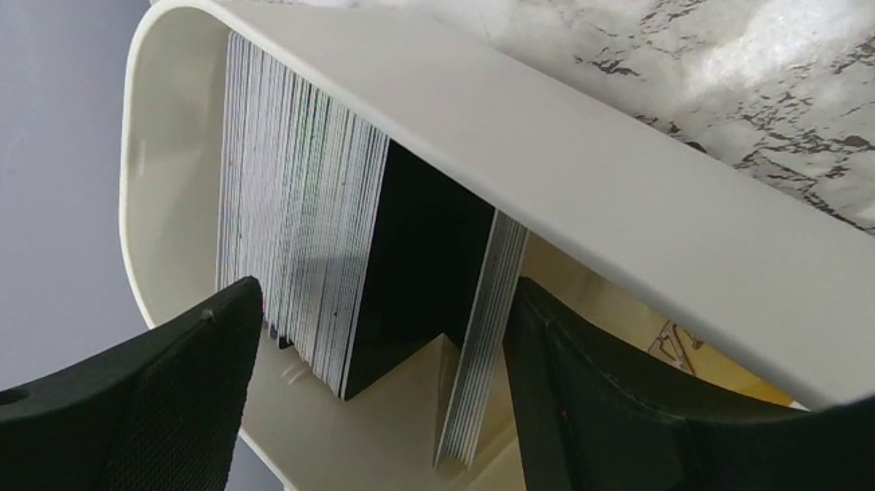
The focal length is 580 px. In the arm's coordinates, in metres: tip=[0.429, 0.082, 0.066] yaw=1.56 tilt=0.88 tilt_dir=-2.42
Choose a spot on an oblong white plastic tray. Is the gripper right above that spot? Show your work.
Oblong white plastic tray: at (824, 309)
Going straight down, the gripper lands at: (381, 288)
Offset right in the image ≈ 0.092 m
Offset up in the image ≈ 0.020 m, after correcting for the viewing angle (in raw pixels, the point is below the landing spot)
Image right, in the arm's axes = (cos(yaw), sin(yaw)) = (cos(1.56), sin(1.56)) = (0.011, 1.000)
Image up, in the arm's axes = (-sin(yaw), cos(yaw)) = (-1.000, 0.011)
Move = offset right * image right + offset up * image up = 0.092 * (0.011, 1.000) + 0.020 * (-1.000, 0.011) = (-0.019, 0.092) m
Goal = tip + move = (0.429, 0.082) + (-0.019, 0.092) = (0.410, 0.174) m
Length of the move = sqrt((-0.019)^2 + 0.092^2) = 0.094 m
Lined up (within 0.02 m)? 0.094 >= 0.02, so no
